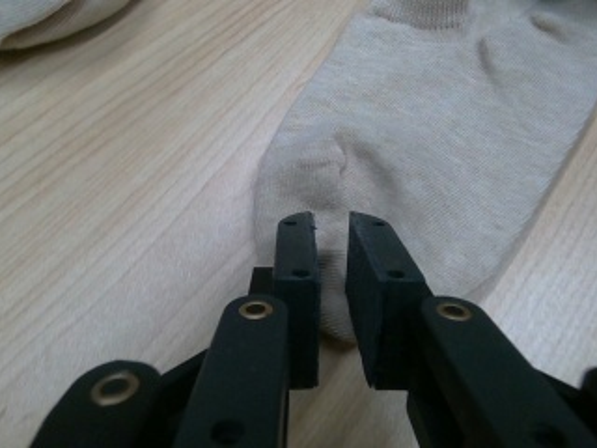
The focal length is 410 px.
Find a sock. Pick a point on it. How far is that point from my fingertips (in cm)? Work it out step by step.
Where the fingertips would meet: at (325, 251), depth ≈ 11.4 cm
Sock: at (435, 122), depth ≈ 13.4 cm
Forward = object depth − fingertip depth = 13.4 − 11.4 = 2.0 cm
Right of the fingertips ≈ 3.8 cm
Down from the fingertips ≈ -4.1 cm
Total distance = √(forward² + right² + down²) = √(2.0² + 3.8² + (-4.1)²) = 5.9 cm
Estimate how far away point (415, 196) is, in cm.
10.9
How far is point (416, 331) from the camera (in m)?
0.067
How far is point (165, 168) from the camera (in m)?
0.130
